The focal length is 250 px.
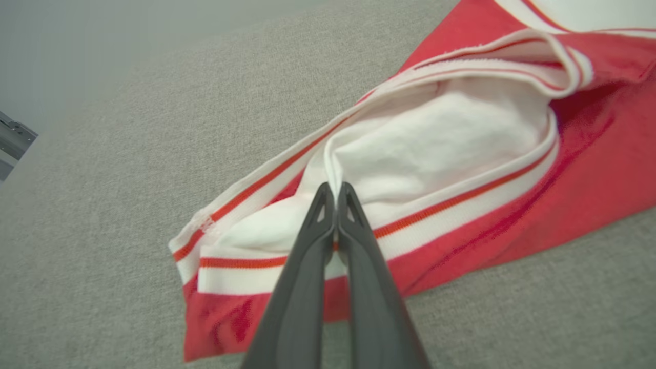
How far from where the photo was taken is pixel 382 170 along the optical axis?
102 mm

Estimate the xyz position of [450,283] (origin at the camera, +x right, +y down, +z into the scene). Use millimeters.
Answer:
(49, 43, 100)

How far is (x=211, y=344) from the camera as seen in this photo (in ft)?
0.325

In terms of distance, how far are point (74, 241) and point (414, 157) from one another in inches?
8.11

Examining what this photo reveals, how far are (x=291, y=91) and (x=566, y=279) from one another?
17.9cm

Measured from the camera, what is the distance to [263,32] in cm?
26.5

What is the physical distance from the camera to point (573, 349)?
0.082 m

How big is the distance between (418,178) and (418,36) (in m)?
0.145

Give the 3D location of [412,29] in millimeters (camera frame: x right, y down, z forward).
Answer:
(68, -118, 200)

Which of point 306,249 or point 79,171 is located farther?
point 79,171

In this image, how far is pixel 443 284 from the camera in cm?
10.0

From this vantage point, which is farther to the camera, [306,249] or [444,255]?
[444,255]

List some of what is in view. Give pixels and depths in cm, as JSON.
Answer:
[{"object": "white cloth", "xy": [335, 188], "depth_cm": 9.5}, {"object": "garment", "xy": [410, 148], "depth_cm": 10.3}]

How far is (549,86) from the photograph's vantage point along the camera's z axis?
0.091 metres

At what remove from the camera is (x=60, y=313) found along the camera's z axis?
124mm

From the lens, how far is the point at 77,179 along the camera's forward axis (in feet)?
0.608

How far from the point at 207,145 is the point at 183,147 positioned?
0.020 meters

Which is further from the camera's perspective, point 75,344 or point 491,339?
point 75,344
